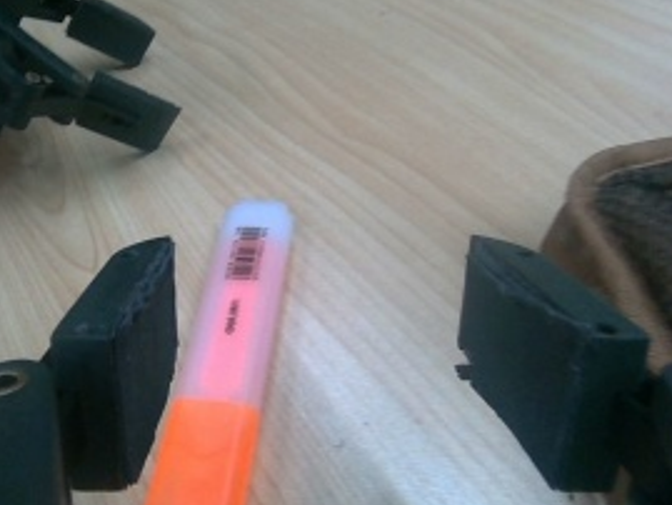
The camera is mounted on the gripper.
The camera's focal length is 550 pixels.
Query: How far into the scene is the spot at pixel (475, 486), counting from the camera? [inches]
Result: 5.8
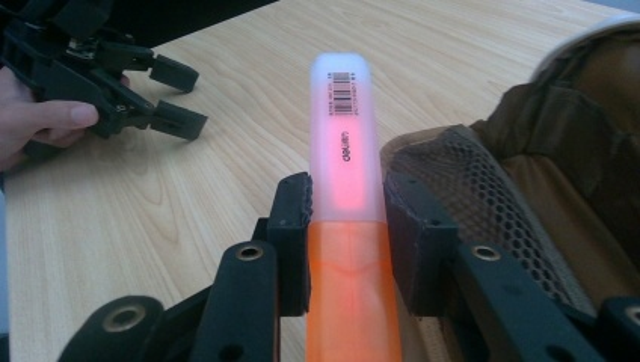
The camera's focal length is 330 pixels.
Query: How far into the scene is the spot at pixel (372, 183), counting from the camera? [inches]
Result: 4.0
